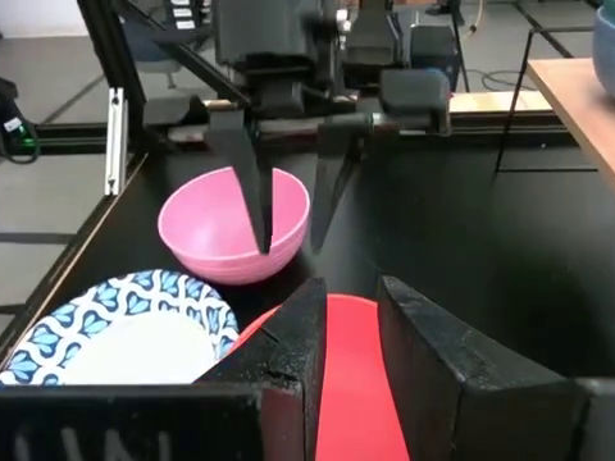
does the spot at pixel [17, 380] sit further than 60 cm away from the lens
no
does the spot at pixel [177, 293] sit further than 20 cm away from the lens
yes
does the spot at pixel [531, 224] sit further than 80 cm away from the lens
no
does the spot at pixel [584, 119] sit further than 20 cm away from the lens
yes
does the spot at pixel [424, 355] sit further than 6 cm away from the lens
yes
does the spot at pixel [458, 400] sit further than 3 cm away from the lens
yes
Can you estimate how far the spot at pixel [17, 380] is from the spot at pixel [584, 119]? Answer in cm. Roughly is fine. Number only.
51
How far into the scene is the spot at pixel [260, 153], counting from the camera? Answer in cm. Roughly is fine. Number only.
26
